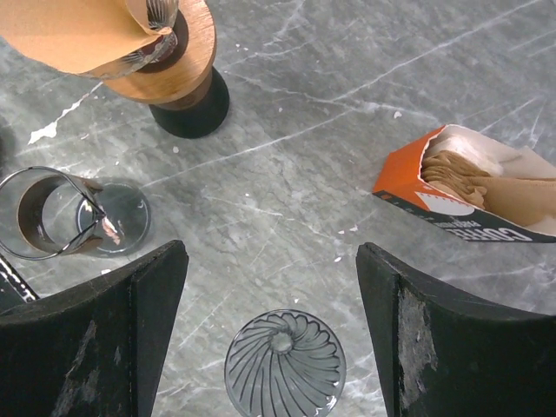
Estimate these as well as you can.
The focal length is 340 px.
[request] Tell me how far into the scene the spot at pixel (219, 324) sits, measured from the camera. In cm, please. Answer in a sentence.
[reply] The estimated depth of the spot at pixel (219, 324) from the camera is 38.6 cm.
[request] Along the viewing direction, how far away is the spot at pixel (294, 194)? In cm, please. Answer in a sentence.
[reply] Judging by eye, the spot at pixel (294, 194) is 39.9 cm from the camera.
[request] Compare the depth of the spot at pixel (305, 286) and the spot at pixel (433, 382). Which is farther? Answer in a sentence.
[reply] When the spot at pixel (305, 286) and the spot at pixel (433, 382) are compared by camera distance, the farther is the spot at pixel (305, 286).
